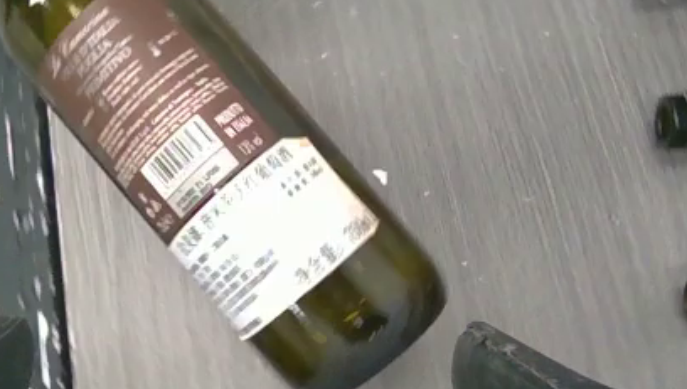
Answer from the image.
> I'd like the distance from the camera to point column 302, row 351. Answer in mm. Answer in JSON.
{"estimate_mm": 249}
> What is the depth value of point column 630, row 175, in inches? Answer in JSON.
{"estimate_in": 16.9}
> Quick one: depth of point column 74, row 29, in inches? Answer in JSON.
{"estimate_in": 9.8}
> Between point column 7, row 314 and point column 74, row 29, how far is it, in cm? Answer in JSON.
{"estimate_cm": 22.2}
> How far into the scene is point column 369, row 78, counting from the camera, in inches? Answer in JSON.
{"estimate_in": 17.5}
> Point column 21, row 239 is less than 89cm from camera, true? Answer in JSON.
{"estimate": true}
